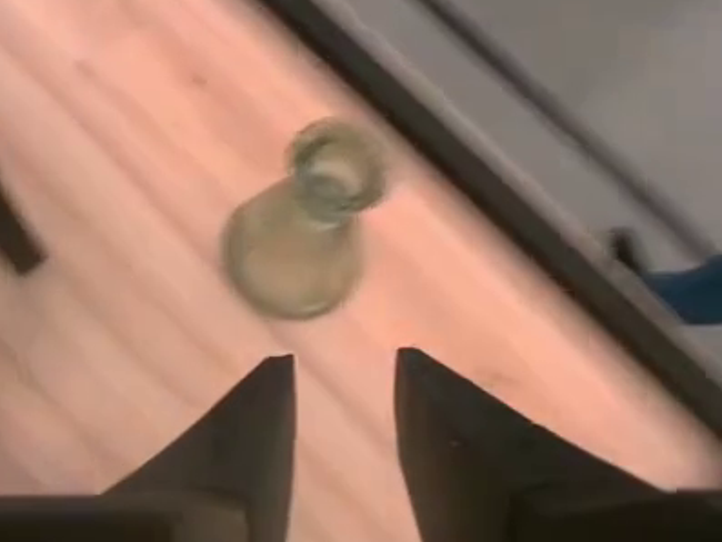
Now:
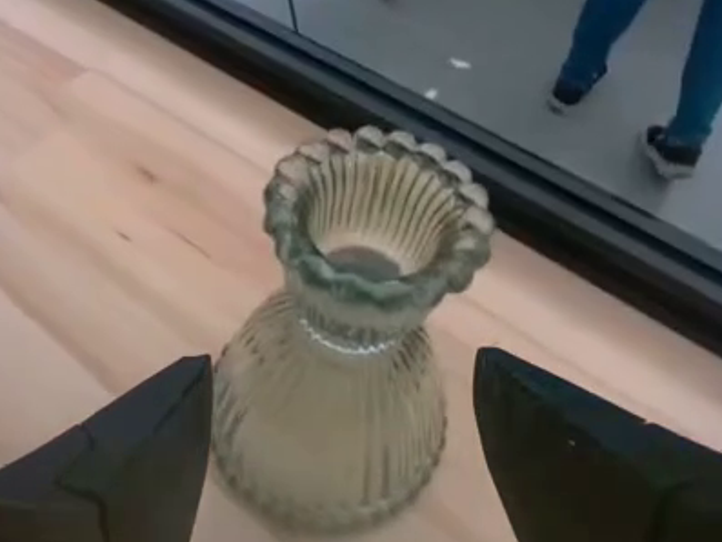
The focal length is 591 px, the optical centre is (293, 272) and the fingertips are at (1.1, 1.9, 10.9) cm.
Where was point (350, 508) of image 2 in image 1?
[298, 305]
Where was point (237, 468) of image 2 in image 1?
[242, 274]
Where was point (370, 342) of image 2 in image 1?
[326, 222]
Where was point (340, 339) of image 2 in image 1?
[312, 217]
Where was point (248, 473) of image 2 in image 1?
[248, 278]
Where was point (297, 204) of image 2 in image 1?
[309, 146]
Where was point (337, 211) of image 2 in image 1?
[325, 162]
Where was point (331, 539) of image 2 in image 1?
[284, 320]
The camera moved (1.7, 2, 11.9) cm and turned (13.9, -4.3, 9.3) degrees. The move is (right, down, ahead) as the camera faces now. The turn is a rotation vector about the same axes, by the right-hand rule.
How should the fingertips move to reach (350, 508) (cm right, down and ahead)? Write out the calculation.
Same point in image 1: (298, 305)
Lens distortion: small
Without the rotation = (298, 305) rotated by (-13.9, 4.3, -9.3) degrees = (361, 449)
Shift in y = 449 − 508 = -59 px
Pixels from centre = 449 − 272 = 177 px
Depth = (focal length × move down − pixels from centre × move ahead) ÷ shift = (591 × 2 − 177 × 11.9) ÷ (-59) = (1182 − 2106.3) ÷ (-59) = -924.3 ÷ (-59) = 15.7 cm
Right of the camera = (x − centre x) × depth ÷ focal length = (350 − 293) × 15.7 ÷ 591 = 1.5 cm
Down from the camera = (y − centre y) × depth ÷ focal length = (508 − 272) × 15.7 ÷ 591 = 6.3 cm
Offset = (right, down, depth) − fingertips = (1.5, 6.3, 15.7) − (1.1, 1.9, 10.9) = (0.4, 4.4, 4.8) cm
Between the fingers? no
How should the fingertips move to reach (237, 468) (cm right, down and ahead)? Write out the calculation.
Same point in image 1: (242, 274)
Lens distortion: small
Without the rotation = (242, 274) rotated by (-13.9, 4.3, -9.3) degrees = (298, 424)
Shift in x = 298 − 237 = 61 px
Pixels from centre = 298 − 293 = 5 px
Depth = (focal length × move right − pixels from centre × move ahead) ÷ shift = (591 × 1.7 − 5 × 11.9) ÷ 61 = (1004.7 − 59.5) ÷ 61 = 945.2 ÷ 61 = 15.5 cm
Right of the camera = (x − centre x) × depth ÷ focal length = (237 − 293) × 15.5 ÷ 591 = -1.5 cm
Down from the camera = (y − centre y) × depth ÷ focal length = (468 − 272) × 15.5 ÷ 591 = 5.1 cm
Offset = (right, down, depth) − fingertips = (-1.5, 5.1, 15.5) − (1.1, 1.9, 10.9) = (-2.6, 3.2, 4.6) cm
Between the fingers? no
